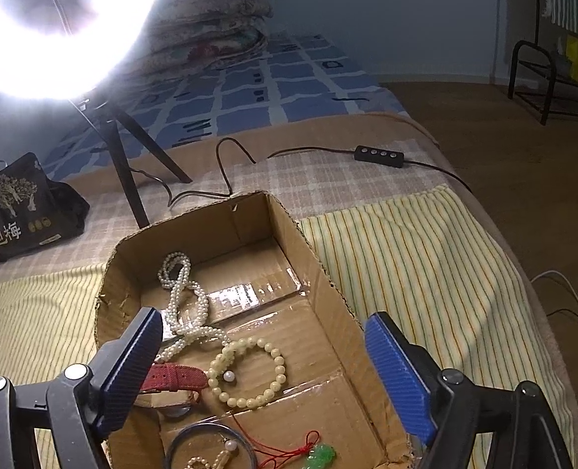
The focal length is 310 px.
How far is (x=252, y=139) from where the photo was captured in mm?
492

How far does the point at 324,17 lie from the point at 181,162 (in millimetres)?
1286

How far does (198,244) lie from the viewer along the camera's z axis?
0.966 ft

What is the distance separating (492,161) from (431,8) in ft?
3.204

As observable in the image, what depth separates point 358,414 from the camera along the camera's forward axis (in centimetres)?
18.7

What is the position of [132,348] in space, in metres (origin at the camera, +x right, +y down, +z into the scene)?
(-0.050, 0.038, 0.085)

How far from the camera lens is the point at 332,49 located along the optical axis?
978 mm

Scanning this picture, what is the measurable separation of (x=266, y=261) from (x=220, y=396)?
0.136 m

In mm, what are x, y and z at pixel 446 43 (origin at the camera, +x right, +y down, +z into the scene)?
(934, -1077, 1324)

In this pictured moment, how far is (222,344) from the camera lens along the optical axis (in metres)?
0.238

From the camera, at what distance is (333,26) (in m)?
1.281

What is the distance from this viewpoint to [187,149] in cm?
50.4

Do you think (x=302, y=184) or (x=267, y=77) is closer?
(x=302, y=184)

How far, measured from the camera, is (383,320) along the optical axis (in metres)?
0.108

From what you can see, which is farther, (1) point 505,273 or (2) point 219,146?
(2) point 219,146

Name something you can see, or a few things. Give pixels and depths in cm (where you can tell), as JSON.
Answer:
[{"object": "open cardboard box", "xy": [324, 283], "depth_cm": 21.8}, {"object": "long pearl necklace", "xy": [180, 295]}, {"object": "cream bead bracelet", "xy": [249, 372]}, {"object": "black printed bag", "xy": [16, 211], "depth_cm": 32.9}, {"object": "tripod", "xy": [123, 168], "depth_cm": 33.8}, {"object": "red watch strap", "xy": [175, 379], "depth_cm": 17.4}]

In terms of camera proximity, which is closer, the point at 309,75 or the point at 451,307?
the point at 451,307

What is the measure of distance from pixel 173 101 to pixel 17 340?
737 millimetres
